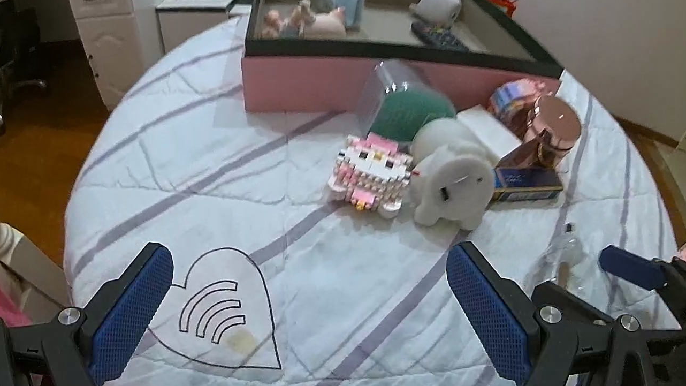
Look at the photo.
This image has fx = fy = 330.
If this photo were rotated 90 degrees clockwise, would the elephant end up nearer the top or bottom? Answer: Bottom.
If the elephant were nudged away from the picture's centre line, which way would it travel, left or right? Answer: Right.
